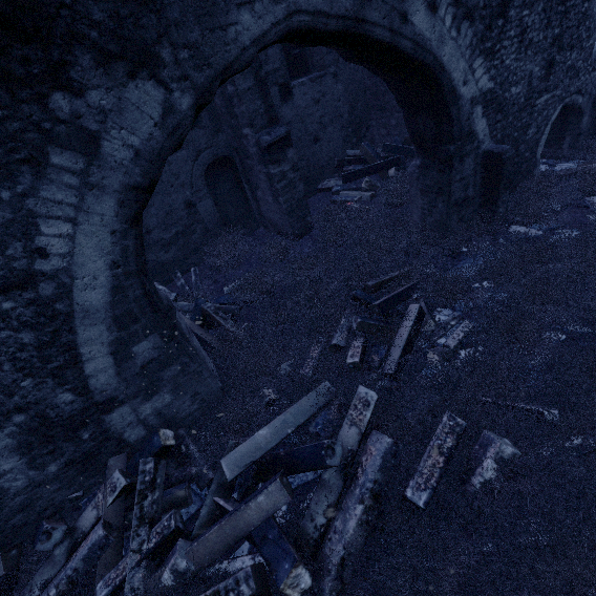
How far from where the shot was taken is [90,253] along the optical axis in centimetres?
278

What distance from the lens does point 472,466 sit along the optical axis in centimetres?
302

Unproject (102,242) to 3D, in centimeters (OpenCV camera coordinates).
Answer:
(-164, -46, 280)

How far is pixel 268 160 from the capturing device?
631cm

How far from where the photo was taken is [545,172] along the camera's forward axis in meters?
6.28

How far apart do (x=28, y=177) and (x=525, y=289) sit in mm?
5392

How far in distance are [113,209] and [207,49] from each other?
4.85 feet

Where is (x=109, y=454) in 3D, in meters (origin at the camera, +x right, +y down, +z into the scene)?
(-2.05, 1.71, 3.71)

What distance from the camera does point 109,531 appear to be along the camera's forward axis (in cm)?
327

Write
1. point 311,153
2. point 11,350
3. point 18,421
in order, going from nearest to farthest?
point 11,350 → point 18,421 → point 311,153

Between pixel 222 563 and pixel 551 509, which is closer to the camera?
pixel 551 509

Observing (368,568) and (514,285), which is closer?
(368,568)

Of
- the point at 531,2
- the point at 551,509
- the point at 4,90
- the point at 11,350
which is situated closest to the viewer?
the point at 4,90

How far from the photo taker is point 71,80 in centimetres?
224

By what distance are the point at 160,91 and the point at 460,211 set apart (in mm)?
4695

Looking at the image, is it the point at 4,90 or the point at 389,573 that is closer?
the point at 4,90

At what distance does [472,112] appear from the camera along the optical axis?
15.1 ft

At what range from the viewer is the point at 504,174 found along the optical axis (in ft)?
16.6

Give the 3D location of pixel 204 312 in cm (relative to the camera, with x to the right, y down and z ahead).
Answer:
(-155, 23, 555)

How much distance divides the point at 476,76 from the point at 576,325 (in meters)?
3.40

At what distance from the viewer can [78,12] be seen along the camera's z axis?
6.88 feet

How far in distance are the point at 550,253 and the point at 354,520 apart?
4.39 m

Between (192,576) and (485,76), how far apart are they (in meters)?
6.55
